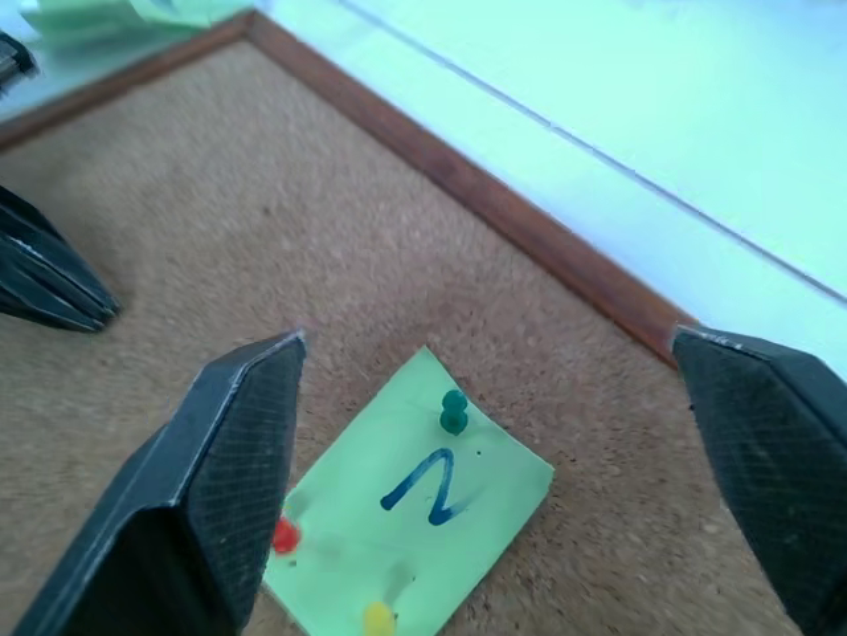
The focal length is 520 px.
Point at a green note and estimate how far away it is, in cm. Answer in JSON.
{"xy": [413, 557], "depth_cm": 13.1}
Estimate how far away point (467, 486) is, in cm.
13.9
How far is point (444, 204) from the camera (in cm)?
19.7
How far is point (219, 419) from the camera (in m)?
0.07
